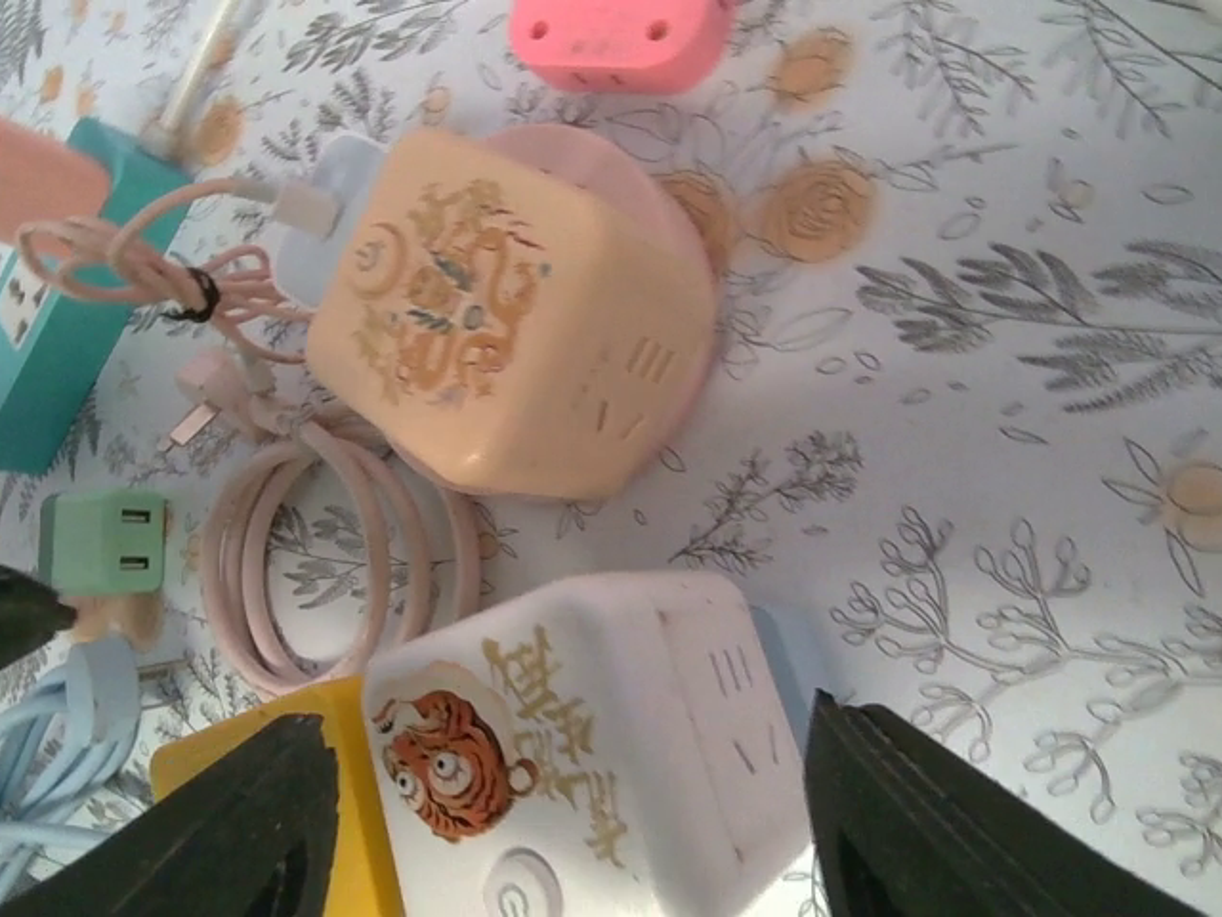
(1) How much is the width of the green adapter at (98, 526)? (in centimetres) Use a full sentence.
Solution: A grasp on the green adapter at (98, 526) requires a jaw opening of about 5 cm.
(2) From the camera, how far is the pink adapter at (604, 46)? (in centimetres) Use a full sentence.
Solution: The camera sees the pink adapter at (604, 46) at a depth of 23 cm.
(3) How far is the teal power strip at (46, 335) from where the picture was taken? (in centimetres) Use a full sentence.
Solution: The distance between the lens and the teal power strip at (46, 335) is 34 cm.
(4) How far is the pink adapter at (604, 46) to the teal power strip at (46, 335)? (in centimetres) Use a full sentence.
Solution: Going straight from the pink adapter at (604, 46) to the teal power strip at (46, 335) covers 26 cm.
